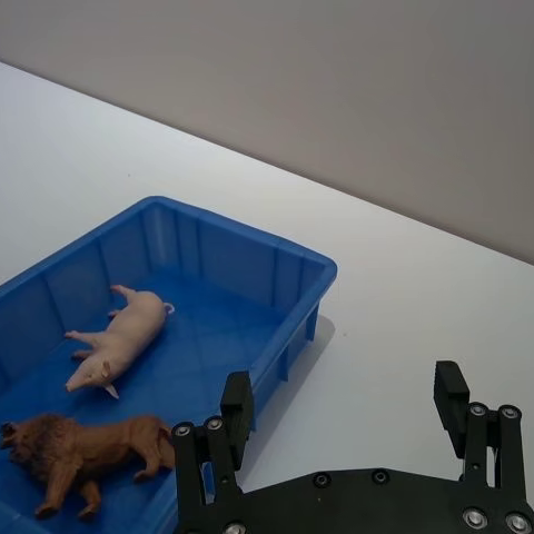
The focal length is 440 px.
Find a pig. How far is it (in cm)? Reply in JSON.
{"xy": [134, 327], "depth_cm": 31.6}
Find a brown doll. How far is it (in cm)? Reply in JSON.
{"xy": [67, 455], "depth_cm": 24.1}
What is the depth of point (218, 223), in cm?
35.7
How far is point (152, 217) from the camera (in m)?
0.371
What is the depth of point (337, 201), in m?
0.542
